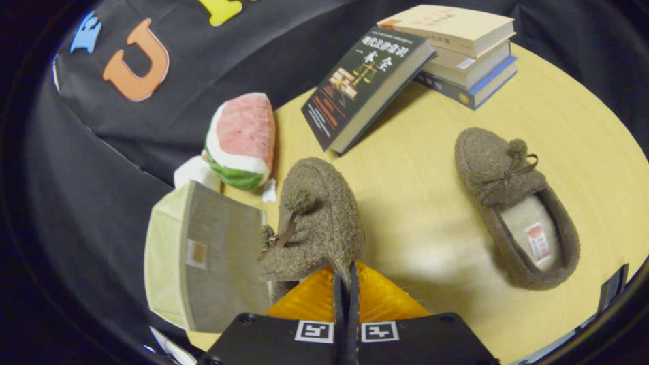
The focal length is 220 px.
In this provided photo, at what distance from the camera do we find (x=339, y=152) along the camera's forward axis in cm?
39.8

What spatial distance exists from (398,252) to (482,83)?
33.9cm

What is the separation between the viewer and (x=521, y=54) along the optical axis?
0.269 meters

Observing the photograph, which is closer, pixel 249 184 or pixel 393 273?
pixel 393 273

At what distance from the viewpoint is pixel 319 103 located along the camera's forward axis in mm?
438

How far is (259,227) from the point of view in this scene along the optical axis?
0.396 metres

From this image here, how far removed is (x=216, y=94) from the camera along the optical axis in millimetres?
637

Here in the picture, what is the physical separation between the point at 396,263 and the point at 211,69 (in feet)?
2.554

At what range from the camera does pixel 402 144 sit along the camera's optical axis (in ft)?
1.145

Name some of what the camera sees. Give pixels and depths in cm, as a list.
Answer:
- storage box (199, 259): 24.7 cm
- dark book (364, 85): 34.3 cm
- watermelon-slice plush (242, 139): 41.5 cm
- desk (417, 203): 28.3 cm
- brown fuzzy shoe (315, 225): 15.0 cm

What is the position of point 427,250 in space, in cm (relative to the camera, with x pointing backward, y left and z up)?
(-24.5, -12.6, -10.2)

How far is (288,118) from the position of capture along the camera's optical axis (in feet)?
1.951

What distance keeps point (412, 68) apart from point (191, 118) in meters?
0.768

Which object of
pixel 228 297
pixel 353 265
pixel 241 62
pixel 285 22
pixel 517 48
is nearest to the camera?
pixel 353 265

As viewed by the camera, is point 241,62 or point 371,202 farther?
point 241,62

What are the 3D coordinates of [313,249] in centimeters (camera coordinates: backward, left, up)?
(-13.9, 0.8, -5.1)

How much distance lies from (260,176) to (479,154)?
0.369m

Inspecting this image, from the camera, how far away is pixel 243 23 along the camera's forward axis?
0.450 m
